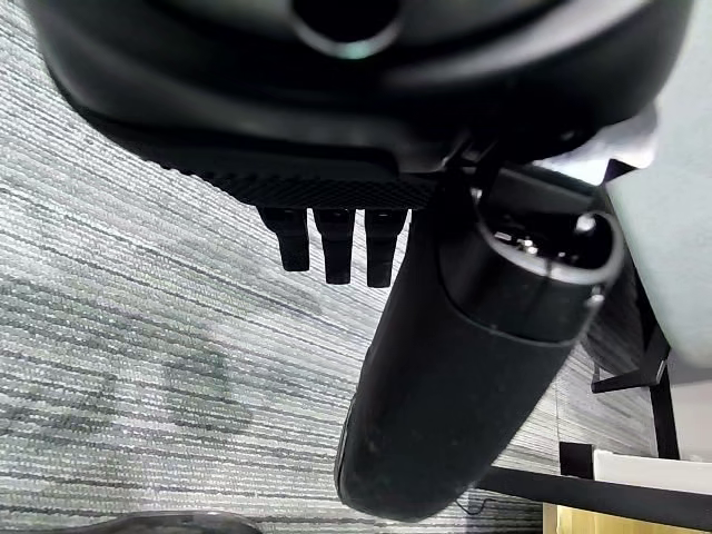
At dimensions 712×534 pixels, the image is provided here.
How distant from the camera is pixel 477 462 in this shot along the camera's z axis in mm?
68

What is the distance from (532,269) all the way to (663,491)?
13.37 inches

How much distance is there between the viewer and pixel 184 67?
0.136 feet

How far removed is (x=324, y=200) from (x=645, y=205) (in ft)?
1.94

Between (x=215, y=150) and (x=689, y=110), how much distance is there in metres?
0.60

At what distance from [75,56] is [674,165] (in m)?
0.62

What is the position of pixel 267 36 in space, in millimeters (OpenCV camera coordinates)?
(-12, -27, 38)

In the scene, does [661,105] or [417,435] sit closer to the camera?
[417,435]

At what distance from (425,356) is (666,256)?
62.0 cm

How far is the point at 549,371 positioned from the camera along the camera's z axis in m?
0.06

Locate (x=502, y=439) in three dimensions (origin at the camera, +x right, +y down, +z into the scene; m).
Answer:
(0.025, 0.030, 0.065)

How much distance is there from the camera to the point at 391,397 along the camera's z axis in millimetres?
65

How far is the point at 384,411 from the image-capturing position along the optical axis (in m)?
0.07

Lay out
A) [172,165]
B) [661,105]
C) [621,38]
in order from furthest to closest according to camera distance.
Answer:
1. [661,105]
2. [172,165]
3. [621,38]

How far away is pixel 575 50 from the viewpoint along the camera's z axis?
0.128 ft

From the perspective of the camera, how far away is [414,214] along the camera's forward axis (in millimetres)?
69

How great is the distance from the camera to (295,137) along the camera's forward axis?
0.166 ft

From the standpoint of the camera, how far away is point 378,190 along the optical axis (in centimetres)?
6.9

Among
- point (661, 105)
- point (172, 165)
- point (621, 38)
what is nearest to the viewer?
point (621, 38)

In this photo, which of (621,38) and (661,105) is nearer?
(621,38)

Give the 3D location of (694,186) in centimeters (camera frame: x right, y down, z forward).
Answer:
(43.2, -12.6, 45.0)

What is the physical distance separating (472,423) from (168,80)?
0.229 ft
